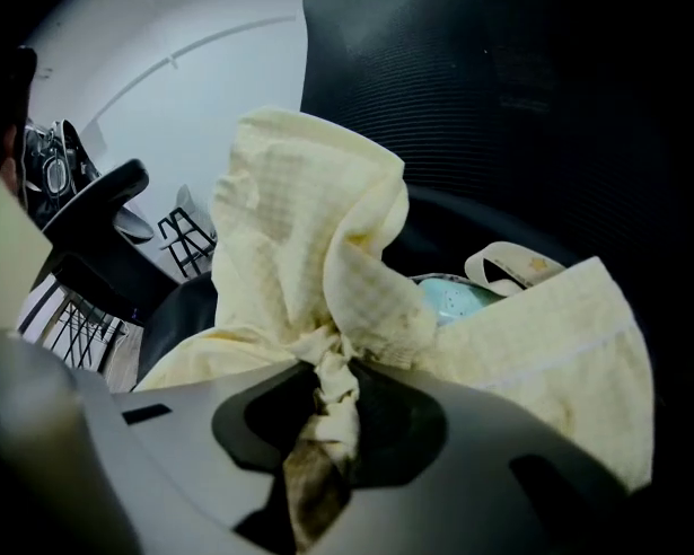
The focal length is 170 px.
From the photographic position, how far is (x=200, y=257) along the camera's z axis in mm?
1534

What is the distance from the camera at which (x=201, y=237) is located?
4.720ft

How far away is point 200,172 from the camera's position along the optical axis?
3.621ft

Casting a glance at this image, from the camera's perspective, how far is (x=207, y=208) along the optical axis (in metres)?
1.317

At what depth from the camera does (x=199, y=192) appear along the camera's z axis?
1197mm

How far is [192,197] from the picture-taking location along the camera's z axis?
3.898 feet
